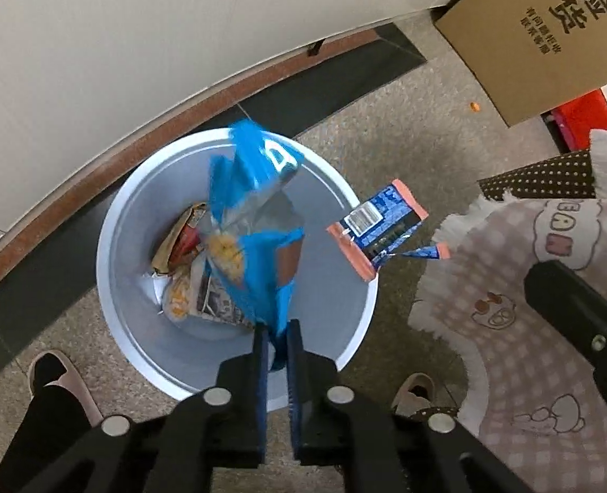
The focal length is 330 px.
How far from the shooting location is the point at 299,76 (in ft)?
2.00

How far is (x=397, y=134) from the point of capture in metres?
0.68

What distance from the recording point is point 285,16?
0.40m

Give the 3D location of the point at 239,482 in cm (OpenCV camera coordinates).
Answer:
(-10.3, 41.8, 46.0)

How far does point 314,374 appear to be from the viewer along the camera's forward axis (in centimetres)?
8.9

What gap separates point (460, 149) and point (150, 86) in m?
0.74

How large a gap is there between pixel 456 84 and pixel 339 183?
0.80 m

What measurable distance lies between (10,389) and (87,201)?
0.35 metres

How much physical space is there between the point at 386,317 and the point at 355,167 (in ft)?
0.97

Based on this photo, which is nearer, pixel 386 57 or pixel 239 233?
pixel 239 233

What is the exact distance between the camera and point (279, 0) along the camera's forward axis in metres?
0.34

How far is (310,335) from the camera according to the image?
0.34m

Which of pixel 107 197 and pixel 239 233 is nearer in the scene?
pixel 239 233

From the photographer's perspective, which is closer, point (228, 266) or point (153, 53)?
point (228, 266)

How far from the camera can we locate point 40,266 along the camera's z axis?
39.2 cm

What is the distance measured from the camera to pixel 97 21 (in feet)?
0.59

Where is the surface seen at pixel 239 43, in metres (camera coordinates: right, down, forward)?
(-0.084, -0.288, 0.393)
